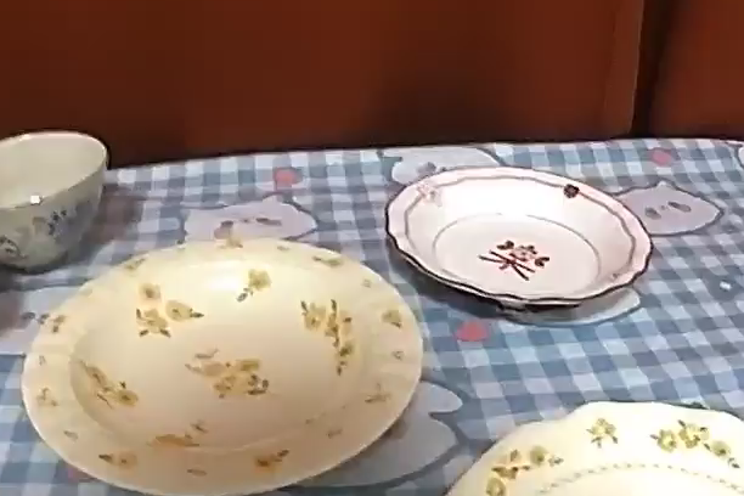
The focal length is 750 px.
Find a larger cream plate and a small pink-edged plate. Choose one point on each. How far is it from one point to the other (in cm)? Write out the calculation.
Larger cream plate: at (215, 368), depth ~ 40.9 cm
Small pink-edged plate: at (513, 237), depth ~ 51.7 cm
Difference in the image plane ~ 21.2 cm
Depth difference = 51.7 - 40.9 = 10.8 cm
Distance = sqrt(difference in the image plane**2 + depth difference**2) = sqrt(21.2**2 + 10.8**2) = 23.8 cm
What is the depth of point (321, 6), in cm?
56.7
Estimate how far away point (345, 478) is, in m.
0.352
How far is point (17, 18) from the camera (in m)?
0.543
